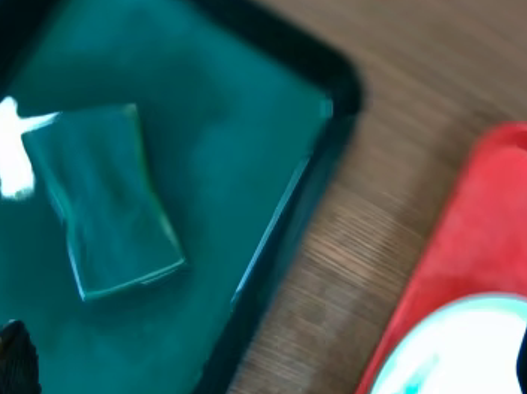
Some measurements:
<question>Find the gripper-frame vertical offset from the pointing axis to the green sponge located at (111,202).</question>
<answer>4.5 centimeters down</answer>
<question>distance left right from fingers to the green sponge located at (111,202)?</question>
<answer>8.3 centimeters left</answer>
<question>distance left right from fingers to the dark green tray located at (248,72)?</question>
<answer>1.9 centimeters left</answer>
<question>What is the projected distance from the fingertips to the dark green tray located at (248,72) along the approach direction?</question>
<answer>22.2 centimeters</answer>
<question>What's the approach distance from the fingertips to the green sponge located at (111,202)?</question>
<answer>13.9 centimeters</answer>
